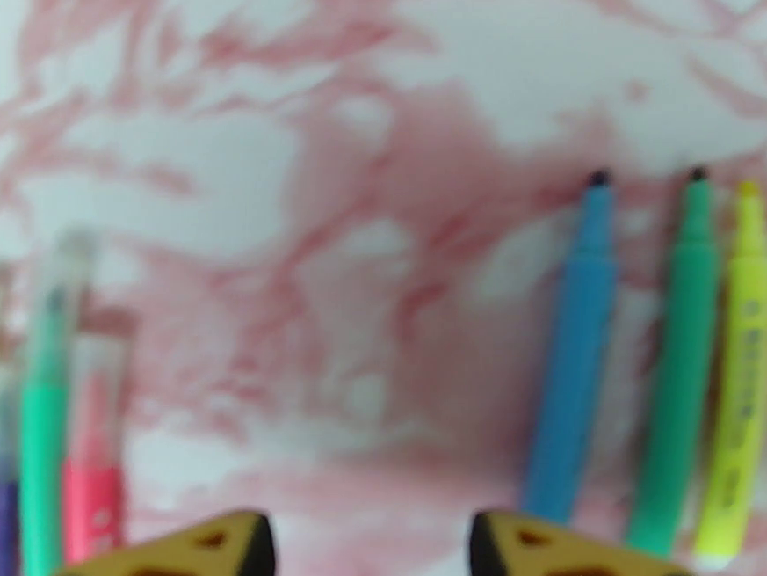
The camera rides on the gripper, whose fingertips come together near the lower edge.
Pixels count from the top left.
What horizontal-and-vertical displacement aligns the gripper with the green pen near (691, 296) in cm?
Slide 8.7 cm right and 0.8 cm up.
The pink pen near (94, 475), left or right of the fingertips, and how much in cm?
It comes to 7.7 cm left.
What is the depth value of the pink pen near (94, 475) in cm?
Around 13.7 cm.
Which of the two, the translucent pen cap near (97, 356) or the yellow pen near (749, 322), is closer to the fingers of the gripper?
The translucent pen cap.
is the blue pen near (559, 459) left of the jaws
no
Distance the end effector must still advance to draw level with the green pen near (691, 296) in cm?
Estimated 6.6 cm.
